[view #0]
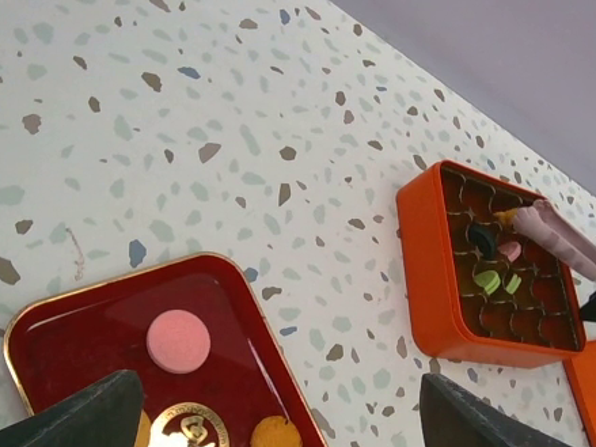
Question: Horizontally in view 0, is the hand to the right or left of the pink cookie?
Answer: Right

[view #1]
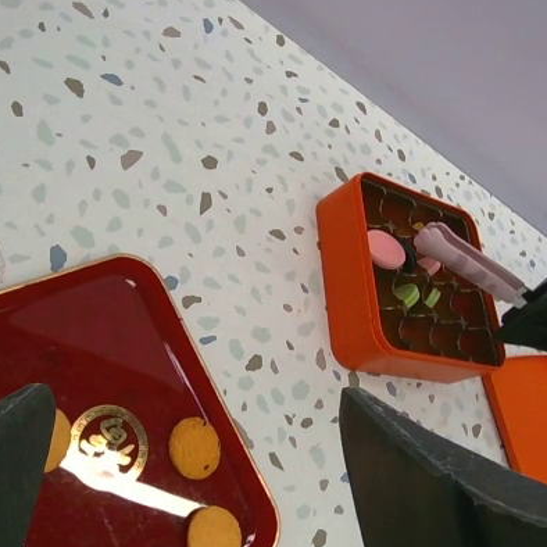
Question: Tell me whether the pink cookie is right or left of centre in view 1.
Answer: Right

